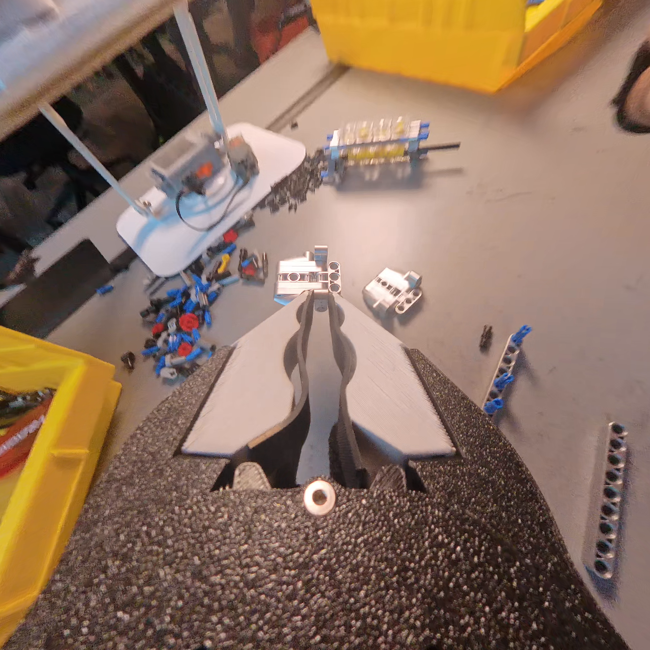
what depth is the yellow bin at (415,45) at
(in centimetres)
It's roughly 30.3 centimetres from the lens.
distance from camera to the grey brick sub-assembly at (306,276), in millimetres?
About 162 millimetres.
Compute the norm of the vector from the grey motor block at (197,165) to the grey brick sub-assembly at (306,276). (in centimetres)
Best guess: 25.1 centimetres.
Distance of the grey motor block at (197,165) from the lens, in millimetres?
I'd say 310 millimetres.
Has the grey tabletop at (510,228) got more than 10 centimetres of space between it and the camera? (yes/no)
Yes.
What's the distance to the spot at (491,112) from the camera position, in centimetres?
Somewhere near 27.7 centimetres.
